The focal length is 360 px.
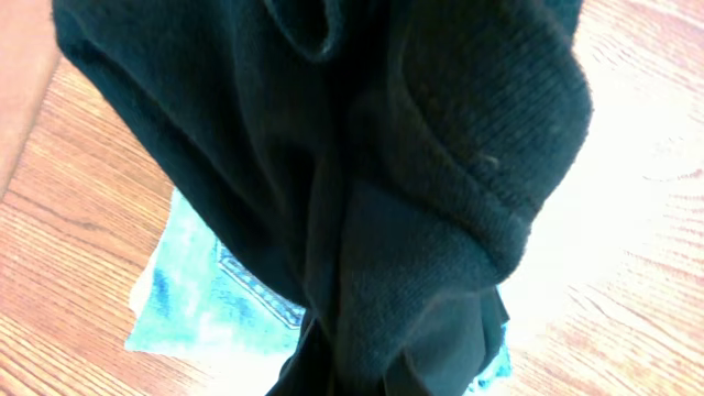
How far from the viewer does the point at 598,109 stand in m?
0.276

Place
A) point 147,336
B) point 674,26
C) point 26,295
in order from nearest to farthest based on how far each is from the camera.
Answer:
point 147,336 → point 674,26 → point 26,295

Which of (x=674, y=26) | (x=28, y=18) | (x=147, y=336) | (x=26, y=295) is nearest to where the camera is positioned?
(x=147, y=336)

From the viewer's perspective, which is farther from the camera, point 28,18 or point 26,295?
point 26,295

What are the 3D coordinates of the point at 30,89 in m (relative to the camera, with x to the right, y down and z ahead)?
(-0.287, -0.097, 0.314)

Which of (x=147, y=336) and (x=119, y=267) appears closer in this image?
(x=147, y=336)

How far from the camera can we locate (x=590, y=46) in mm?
273

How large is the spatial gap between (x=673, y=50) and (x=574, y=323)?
22.5 cm

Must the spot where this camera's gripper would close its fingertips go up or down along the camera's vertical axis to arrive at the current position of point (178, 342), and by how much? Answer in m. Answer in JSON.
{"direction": "down", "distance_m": 0.061}

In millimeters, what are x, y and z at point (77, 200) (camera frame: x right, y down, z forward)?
(-249, 1, 319)

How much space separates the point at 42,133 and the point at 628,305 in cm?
52.4

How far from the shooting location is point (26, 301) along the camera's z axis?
33.3 cm

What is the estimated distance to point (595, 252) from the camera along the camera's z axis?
28.6 cm

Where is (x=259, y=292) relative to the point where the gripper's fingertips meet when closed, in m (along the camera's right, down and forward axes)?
(-0.060, 0.027, 0.136)

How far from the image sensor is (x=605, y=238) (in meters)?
0.284

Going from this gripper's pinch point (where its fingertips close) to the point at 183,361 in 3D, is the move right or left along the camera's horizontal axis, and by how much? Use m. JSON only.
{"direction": "left", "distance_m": 0.154}

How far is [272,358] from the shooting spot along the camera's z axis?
236 millimetres

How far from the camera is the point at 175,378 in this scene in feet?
1.069

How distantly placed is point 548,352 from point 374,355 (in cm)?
29.6

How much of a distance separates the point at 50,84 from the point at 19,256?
0.532 feet

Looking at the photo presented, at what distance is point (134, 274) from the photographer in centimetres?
32.0

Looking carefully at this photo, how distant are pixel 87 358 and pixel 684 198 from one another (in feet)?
1.750

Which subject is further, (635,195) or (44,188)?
(44,188)

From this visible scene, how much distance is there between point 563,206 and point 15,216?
48.2cm

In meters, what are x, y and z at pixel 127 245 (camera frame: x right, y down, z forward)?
(-0.203, 0.042, 0.319)

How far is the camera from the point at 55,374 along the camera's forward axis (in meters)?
0.337

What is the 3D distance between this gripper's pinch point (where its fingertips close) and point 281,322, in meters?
0.151
